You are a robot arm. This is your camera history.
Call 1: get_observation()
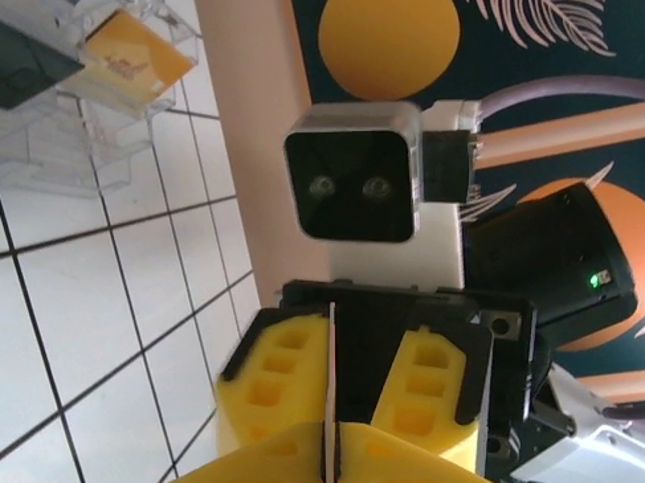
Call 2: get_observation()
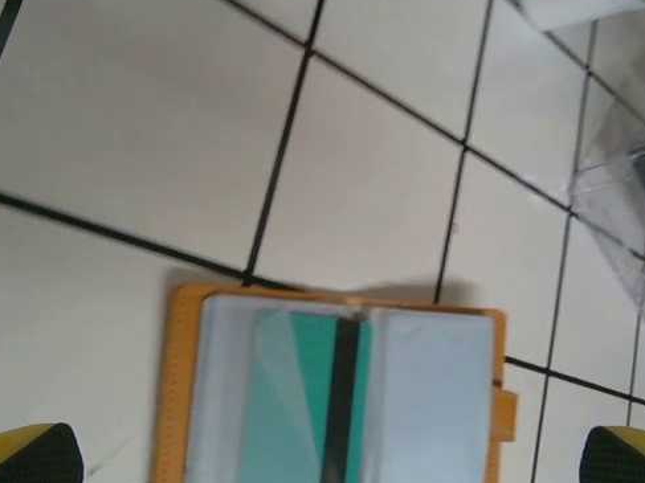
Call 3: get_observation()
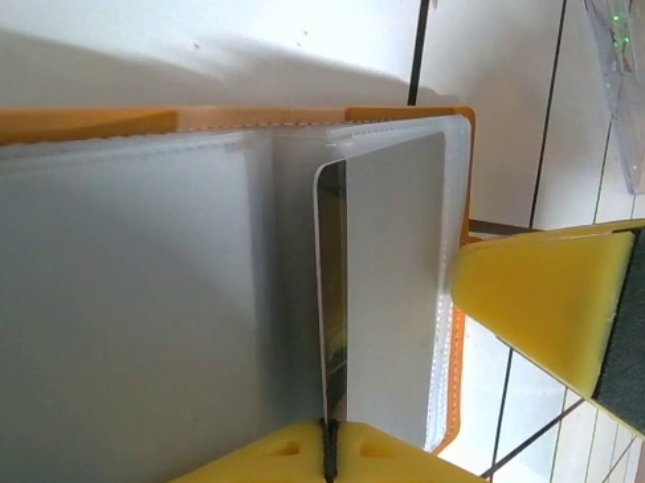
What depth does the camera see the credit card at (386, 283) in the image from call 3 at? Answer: 120 millimetres
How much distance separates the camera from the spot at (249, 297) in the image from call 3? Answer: 90 millimetres
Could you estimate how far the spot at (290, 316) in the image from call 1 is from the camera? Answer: 174 millimetres
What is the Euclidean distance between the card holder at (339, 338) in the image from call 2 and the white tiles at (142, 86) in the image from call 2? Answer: 118 millimetres
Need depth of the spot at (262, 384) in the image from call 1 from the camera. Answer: 147 millimetres
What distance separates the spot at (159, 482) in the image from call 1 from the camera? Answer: 401 millimetres
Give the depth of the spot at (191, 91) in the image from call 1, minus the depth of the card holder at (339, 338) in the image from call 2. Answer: 387 millimetres
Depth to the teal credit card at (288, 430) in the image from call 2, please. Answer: 193 millimetres
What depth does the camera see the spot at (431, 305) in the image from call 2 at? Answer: 236 millimetres
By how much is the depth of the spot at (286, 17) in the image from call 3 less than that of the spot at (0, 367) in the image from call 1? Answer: 180 millimetres
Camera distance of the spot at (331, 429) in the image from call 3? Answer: 86 millimetres
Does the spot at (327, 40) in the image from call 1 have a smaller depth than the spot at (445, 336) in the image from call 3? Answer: no
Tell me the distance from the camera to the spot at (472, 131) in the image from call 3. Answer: 155 millimetres
